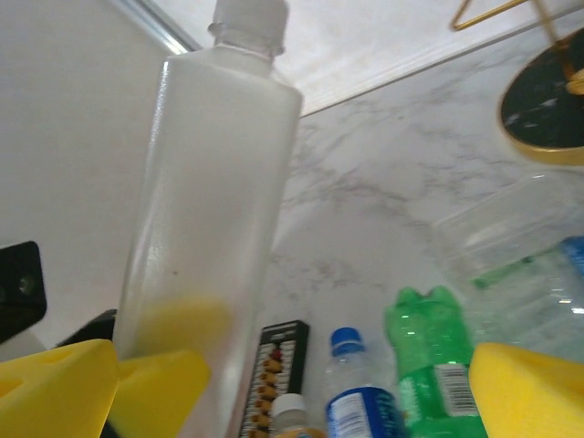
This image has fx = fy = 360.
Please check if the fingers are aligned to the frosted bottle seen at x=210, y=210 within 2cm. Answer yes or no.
No.
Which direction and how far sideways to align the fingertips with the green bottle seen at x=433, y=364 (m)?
I'd say 0.090m to the right.
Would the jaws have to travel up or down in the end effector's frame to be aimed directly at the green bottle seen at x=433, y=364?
It's down in the gripper's frame.
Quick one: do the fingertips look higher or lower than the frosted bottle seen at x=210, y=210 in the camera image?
The fingertips are lower in the camera image.
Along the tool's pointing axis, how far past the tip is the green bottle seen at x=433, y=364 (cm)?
Around 10.3cm to go.
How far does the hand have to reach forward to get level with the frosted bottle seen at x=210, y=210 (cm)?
Around 5.7cm to go.
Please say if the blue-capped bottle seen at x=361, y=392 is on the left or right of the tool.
Hmm, right.
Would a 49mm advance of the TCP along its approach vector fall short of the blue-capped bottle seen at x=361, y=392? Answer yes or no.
Yes.
